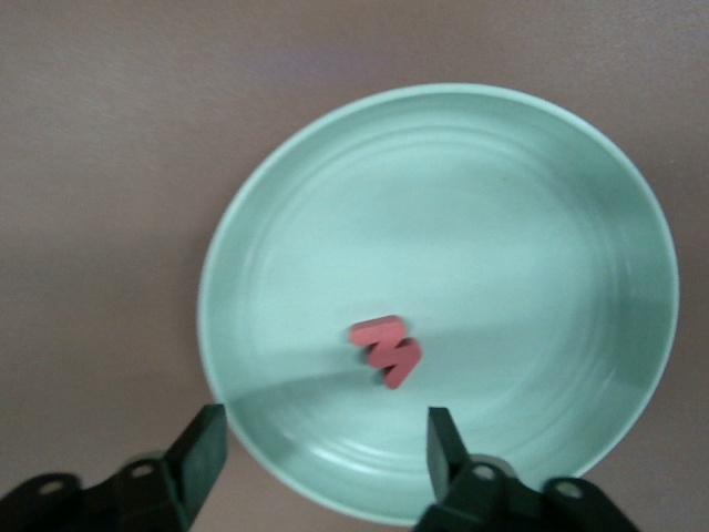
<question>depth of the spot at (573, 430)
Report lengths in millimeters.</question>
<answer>About 203 mm.</answer>
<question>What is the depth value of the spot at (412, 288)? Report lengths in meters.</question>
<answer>About 0.195 m.</answer>
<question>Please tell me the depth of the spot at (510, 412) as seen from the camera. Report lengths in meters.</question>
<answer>About 0.211 m.</answer>
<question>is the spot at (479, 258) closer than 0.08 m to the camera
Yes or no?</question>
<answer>No.</answer>
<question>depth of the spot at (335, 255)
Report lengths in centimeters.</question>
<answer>About 18.9 cm.</answer>
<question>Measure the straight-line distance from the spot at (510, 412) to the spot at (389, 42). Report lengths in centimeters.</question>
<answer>About 17.9 cm.</answer>
